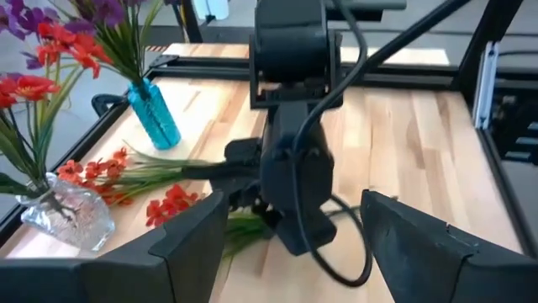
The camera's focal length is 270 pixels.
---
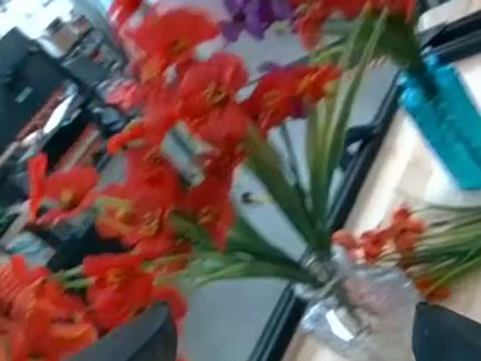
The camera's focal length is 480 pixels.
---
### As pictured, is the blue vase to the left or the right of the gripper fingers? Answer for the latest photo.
right

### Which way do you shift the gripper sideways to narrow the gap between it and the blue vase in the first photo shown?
left

